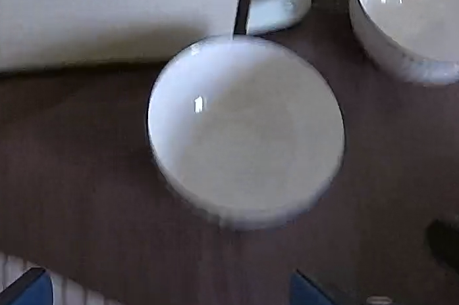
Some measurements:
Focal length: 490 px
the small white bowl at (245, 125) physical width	11.5 centimeters
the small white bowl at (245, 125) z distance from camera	30.9 centimeters
